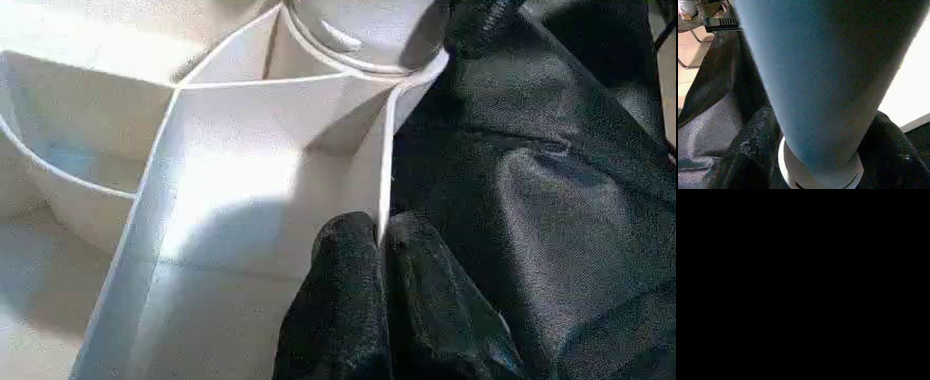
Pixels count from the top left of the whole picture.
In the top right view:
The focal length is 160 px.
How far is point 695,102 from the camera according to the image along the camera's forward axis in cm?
18.2

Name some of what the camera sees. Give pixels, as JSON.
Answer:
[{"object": "tube", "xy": [824, 79]}]
